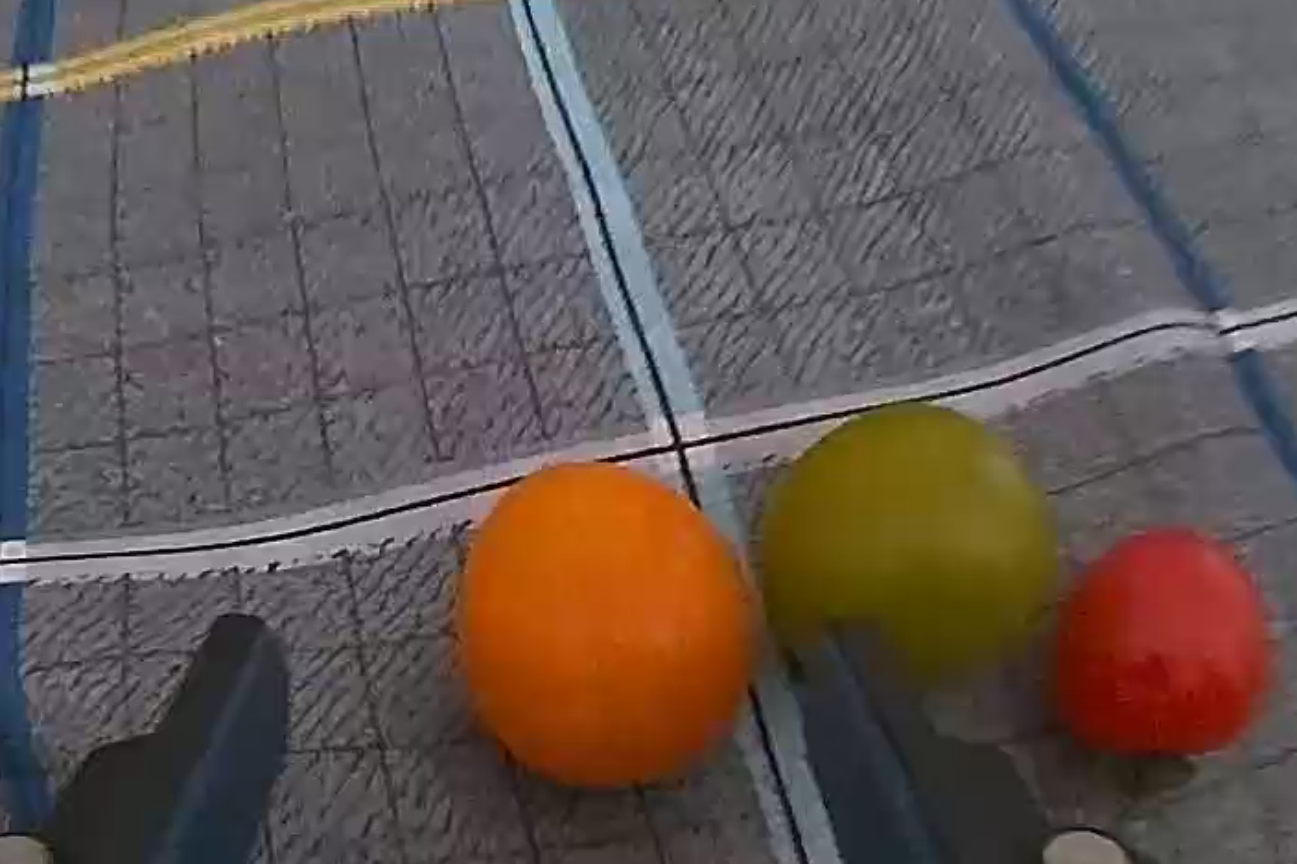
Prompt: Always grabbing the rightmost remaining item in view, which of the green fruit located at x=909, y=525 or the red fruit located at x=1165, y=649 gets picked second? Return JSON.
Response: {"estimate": "the green fruit"}

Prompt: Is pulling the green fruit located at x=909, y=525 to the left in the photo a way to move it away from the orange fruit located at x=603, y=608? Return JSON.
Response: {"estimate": "no"}

